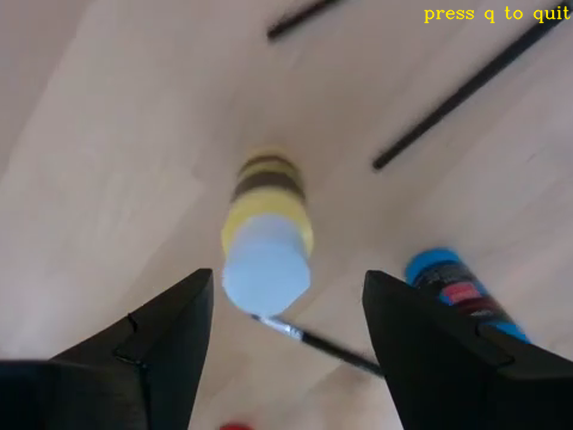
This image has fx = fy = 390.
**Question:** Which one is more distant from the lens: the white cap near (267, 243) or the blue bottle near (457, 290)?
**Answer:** blue bottle

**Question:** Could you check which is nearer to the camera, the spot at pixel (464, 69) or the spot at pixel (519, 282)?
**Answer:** spot at pixel (464, 69)

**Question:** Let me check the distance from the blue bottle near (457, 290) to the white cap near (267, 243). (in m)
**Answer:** 0.120

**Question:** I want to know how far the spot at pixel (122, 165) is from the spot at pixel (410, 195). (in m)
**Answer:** 0.155

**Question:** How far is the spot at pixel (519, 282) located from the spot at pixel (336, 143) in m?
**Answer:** 0.138

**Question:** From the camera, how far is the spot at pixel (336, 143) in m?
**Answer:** 0.200

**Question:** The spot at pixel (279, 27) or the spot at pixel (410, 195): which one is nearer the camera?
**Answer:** spot at pixel (279, 27)

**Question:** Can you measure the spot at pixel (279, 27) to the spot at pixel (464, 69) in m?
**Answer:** 0.089

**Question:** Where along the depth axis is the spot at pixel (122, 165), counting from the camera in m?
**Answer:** 0.201

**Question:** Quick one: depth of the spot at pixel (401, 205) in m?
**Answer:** 0.214

